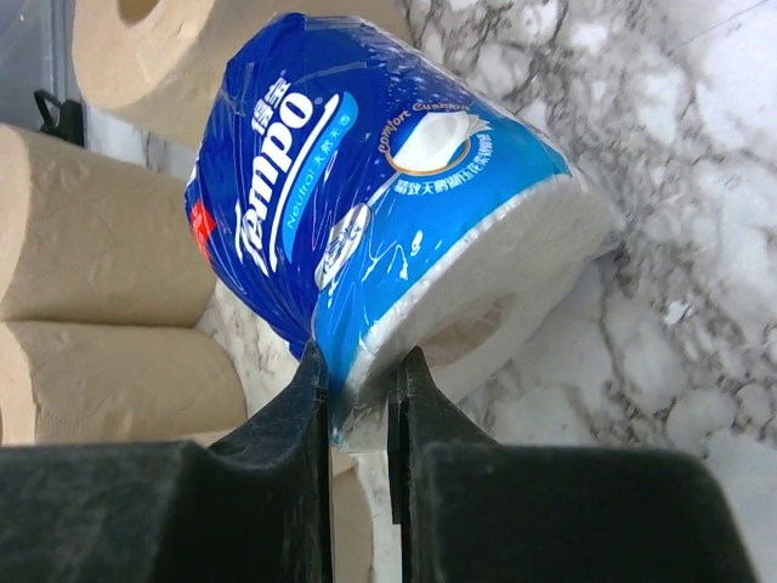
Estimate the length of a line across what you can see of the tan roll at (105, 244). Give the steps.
Real size ≈ 9.0 cm
Opposite edges: (103, 322), (109, 158)
Apparent size = √((109 − 103)² + (322 − 158)²) = 164 px
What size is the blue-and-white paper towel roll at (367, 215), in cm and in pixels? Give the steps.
Real size ≈ 13.2 cm
Opposite edges: (224, 75), (511, 356)
Apparent size = √((511 − 224)² + (356 − 75)²) = 402 px
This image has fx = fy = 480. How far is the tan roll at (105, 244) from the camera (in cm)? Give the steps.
Depth = focal length × real size ÷ apparent size = 480 × 9.0 ÷ 164 = 26.3 cm
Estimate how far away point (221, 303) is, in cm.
29.8
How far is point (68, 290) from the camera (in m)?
0.236
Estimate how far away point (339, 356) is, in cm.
11.5
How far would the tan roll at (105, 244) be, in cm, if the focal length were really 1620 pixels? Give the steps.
Depth = focal length × real size ÷ apparent size = 1620 × 9.0 ÷ 164 = 88.9 cm
